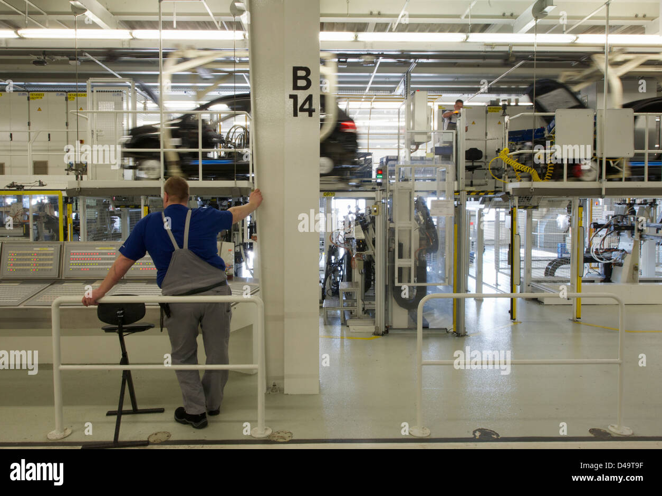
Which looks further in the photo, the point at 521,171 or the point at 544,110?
the point at 544,110

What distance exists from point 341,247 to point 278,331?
139 inches

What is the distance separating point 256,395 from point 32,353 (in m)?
2.67

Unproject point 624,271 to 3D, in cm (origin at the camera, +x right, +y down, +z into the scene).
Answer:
(634, 51, 856)

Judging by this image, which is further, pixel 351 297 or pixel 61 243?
pixel 351 297

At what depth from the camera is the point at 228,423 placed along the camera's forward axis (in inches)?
128

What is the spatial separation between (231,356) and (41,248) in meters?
2.41

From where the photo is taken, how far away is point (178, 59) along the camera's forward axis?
827 centimetres

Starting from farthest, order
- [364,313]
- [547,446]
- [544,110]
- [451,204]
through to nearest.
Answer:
[544,110]
[364,313]
[451,204]
[547,446]

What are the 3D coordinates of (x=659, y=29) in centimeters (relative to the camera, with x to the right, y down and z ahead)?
(613, -408, 741)

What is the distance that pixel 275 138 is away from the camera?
3.84 metres

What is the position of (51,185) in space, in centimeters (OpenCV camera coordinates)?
(-580, -129, 809)

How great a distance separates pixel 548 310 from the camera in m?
7.84

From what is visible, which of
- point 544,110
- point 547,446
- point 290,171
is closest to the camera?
point 547,446

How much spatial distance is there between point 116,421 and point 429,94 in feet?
34.3

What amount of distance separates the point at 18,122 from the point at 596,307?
13.2m

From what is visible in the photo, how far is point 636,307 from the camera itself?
26.0ft

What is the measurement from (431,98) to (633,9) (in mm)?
4074

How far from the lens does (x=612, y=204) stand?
34.7 ft

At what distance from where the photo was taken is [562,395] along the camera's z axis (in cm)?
385

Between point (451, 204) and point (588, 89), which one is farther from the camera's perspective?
point (588, 89)

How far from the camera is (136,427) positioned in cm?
317

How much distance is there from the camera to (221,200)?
882 cm
